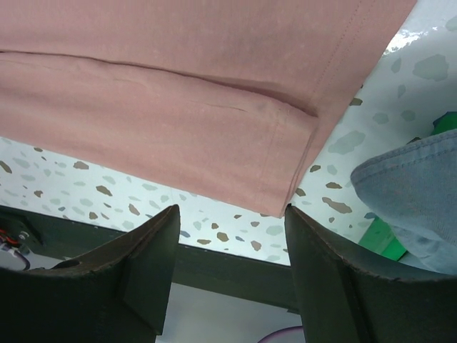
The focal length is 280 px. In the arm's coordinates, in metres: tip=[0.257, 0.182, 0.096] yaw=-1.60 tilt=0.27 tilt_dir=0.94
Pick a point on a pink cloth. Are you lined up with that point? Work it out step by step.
Pink cloth: pixel (215, 99)
Spot straight below the gripper: (257, 128)
Offset right in the picture ≈ -0.033 m
Offset up in the picture ≈ 0.018 m
Picture right, in the arm's axes = (cos(yaw), sin(yaw)) = (cos(-1.60), sin(-1.60)) = (-0.029, -1.000)
Picture up, in the arm's axes = (-sin(yaw), cos(yaw)) = (1.000, -0.029)
Move = offset right × picture right + offset up × picture up = -0.033 × (-0.029, -1.000) + 0.018 × (1.000, -0.029) = (0.019, 0.032) m
Goal = tip + move = (0.257, 0.182) + (0.019, 0.032) = (0.276, 0.214) m
Distance to move = √(0.019² + 0.032²) = 0.037 m
Lined up (within 0.02 m)? 0.037 ≥ 0.02, so no
